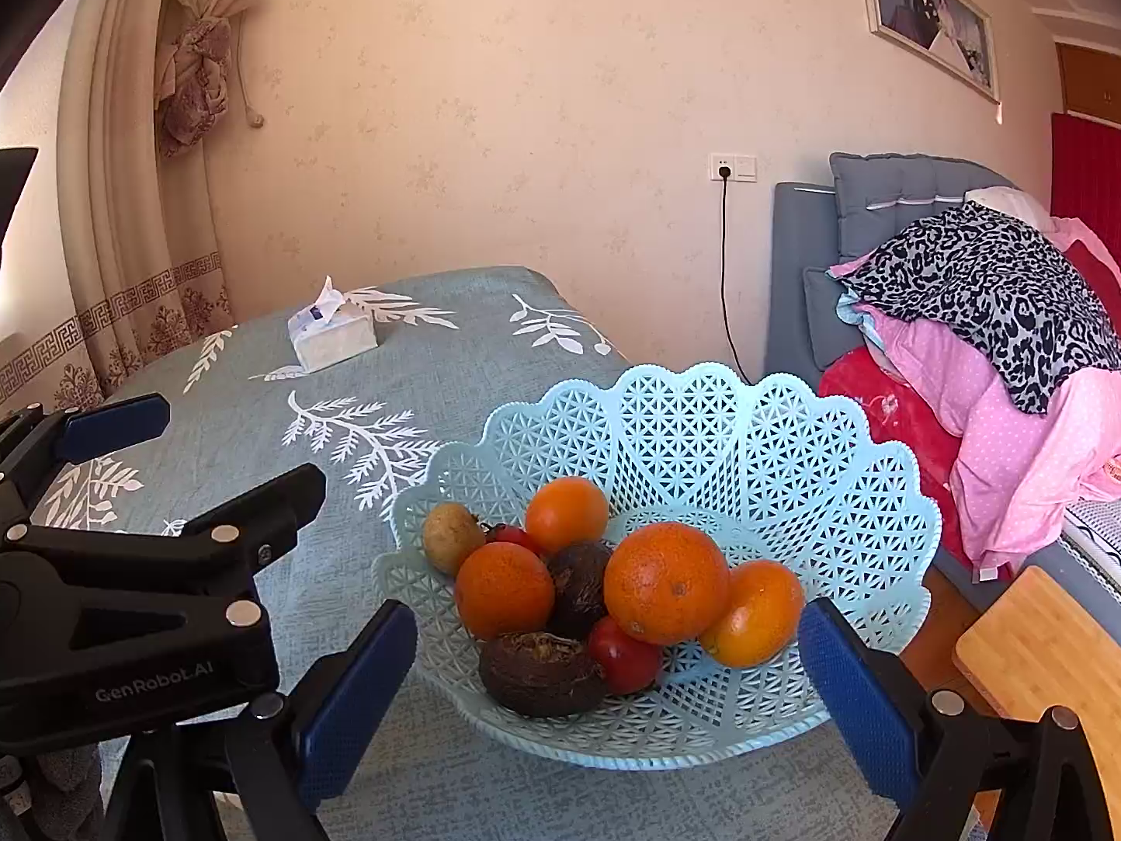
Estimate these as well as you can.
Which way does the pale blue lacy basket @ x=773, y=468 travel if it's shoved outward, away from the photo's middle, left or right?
right
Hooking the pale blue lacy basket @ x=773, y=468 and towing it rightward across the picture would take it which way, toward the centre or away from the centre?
away from the centre
